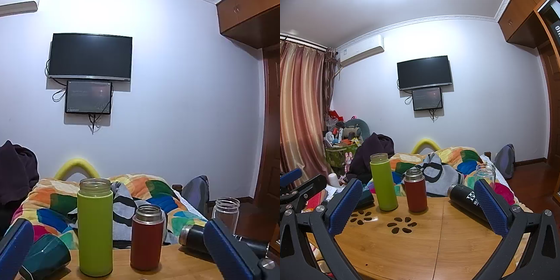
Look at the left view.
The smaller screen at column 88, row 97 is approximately 40 cm in width.
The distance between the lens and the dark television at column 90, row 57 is 164 cm.
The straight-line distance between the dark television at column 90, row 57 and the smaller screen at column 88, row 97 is 38 cm.
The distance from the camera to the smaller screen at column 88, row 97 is 171 cm.
